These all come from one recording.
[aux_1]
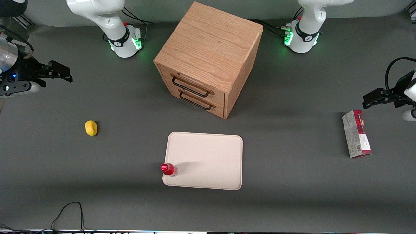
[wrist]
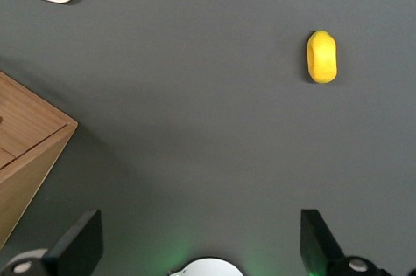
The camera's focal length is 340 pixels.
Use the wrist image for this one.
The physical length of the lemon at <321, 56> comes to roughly 8 cm.
